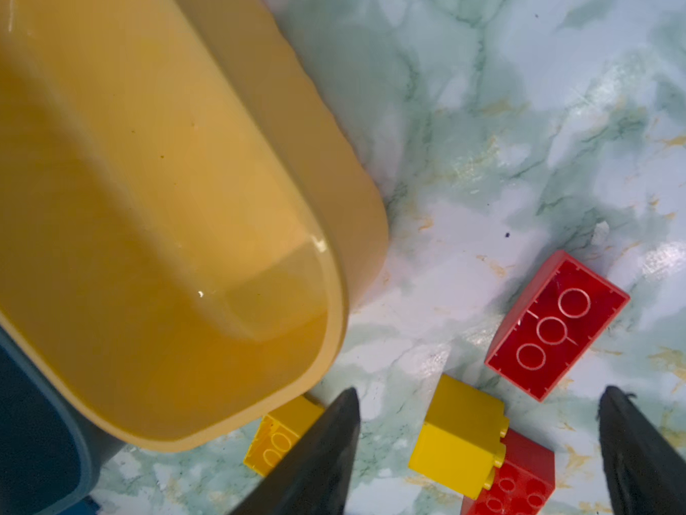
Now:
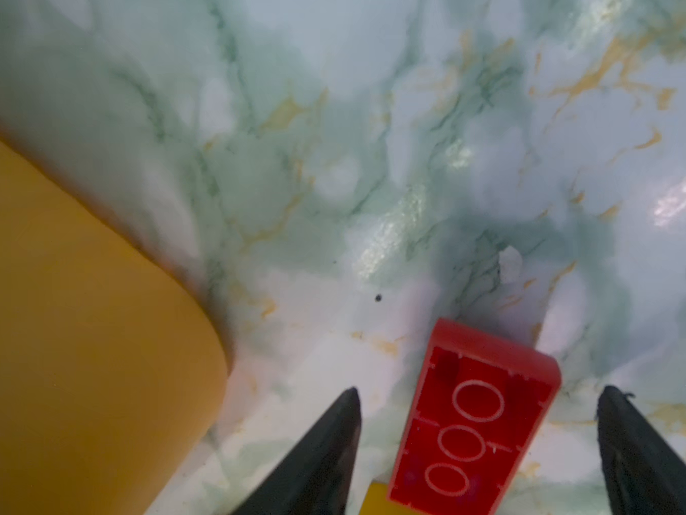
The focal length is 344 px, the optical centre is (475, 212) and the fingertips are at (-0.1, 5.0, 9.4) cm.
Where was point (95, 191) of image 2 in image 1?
[343, 117]
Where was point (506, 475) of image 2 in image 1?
[572, 359]
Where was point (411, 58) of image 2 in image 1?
[586, 100]
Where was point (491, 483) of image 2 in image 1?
[559, 365]
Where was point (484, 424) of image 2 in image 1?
[571, 319]
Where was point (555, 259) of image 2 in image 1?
[629, 236]
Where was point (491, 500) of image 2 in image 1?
[555, 377]
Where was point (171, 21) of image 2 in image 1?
[451, 38]
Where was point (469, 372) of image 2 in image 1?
[577, 282]
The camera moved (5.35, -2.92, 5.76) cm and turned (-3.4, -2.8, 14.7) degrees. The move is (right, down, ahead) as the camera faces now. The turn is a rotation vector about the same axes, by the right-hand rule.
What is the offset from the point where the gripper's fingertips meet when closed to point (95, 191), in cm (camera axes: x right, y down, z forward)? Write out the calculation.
Match in image 1: (343, 117)
Lens distortion: small
Without the rotation = (343, 117) rotated by (3.4, 2.8, -14.7) degrees = (338, 132)
Shift in x = 338 - 95 = 243 px
Pixels from centre = 338 - 475 = -137 px
Depth = (focal length * move right - pixels from centre * move ahead) / shift = (344 * 5.35 - (-137) * 5.76) / 243 = (1840.4 - (-789.12)) / 243 = 2629.52 / 243 = 10.8 cm
Right of the camera: about -12.1 cm
Down from the camera: about -0.6 cm
From the fingertips = (right, down, depth) - fingertips = (-12.1, -0.6, 10.8) - (-0.1, 5.0, 9.4) = (-12.0, -5.6, 1.4) cm
Would closing now pinch that exact spot? no
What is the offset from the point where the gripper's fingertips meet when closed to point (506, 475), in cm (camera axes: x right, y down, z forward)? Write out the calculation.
Match in image 1: (572, 359)
Lens distortion: small
Without the rotation = (572, 359) rotated by (3.4, 2.8, -14.7) degrees = (620, 307)
Shift in y = 307 - 475 = -168 px
Pixels from centre = 307 - 212 = 95 px
Depth = (focal length * move down - pixels from centre * move ahead) / shift = (344 * (-2.92) - 95 * 5.76) / (-168) = (-1004.48 - 547.2) / (-168) = -1551.68 / (-168) = 9.2 cm
Right of the camera: about 0.8 cm
Down from the camera: about 6.6 cm
From the fingertips = (right, down, depth) - fingertips = (0.8, 6.6, 9.2) - (-0.1, 5.0, 9.4) = (0.9, 1.6, -0.2) cm
Would closing now pinch that exact spot? maybe
